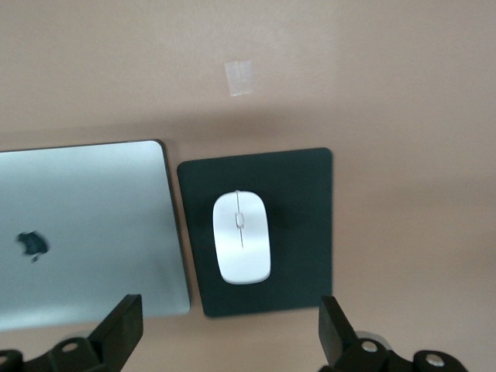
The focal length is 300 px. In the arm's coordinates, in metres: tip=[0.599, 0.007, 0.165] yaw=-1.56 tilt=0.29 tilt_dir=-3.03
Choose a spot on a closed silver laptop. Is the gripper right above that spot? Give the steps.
Closed silver laptop: at (85, 225)
Where the gripper would land: (235, 193)
Offset right in the image ≈ -0.158 m
Offset up in the image ≈ -0.028 m
Image right, in the arm's axes = (cos(yaw), sin(yaw)) = (cos(-1.56), sin(-1.56)) = (0.011, -1.000)
Image up, in the arm's axes = (-sin(yaw), cos(yaw)) = (1.000, 0.011)
Move = offset right × image right + offset up × image up = -0.158 × (0.011, -1.000) + (-0.028) × (1.000, 0.011) = (-0.030, 0.158) m
Target = tip + move = (0.599, 0.007) + (-0.030, 0.158) = (0.569, 0.165) m
Distance to move = √((-0.030)² + 0.158²) = 0.161 m
Lined up (within 0.02 m)? 0.161 ≥ 0.02, so no
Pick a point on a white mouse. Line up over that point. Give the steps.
White mouse: at (242, 236)
Where the gripper would land: (235, 193)
Offset right in the image ≈ 0.005 m
Offset up in the image ≈ -0.048 m
Image right, in the arm's axes = (cos(yaw), sin(yaw)) = (cos(-1.56), sin(-1.56)) = (0.011, -1.000)
Image up, in the arm's axes = (-sin(yaw), cos(yaw)) = (1.000, 0.011)
Move = offset right × image right + offset up × image up = 0.005 × (0.011, -1.000) + (-0.048) × (1.000, 0.011) = (-0.048, -0.006) m
Target = tip + move = (0.599, 0.007) + (-0.048, -0.006) = (0.551, 0.001) m
Distance to move = √((-0.048)² + (-0.006)²) = 0.048 m
Lined up already (within 0.02 m)? 0.048 ≥ 0.02, so no
